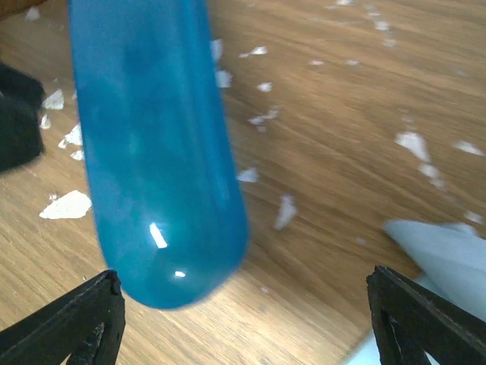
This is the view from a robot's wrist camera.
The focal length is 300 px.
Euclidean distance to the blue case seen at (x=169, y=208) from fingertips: 1.4 in
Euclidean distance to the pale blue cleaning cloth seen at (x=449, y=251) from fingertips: 2.9 in
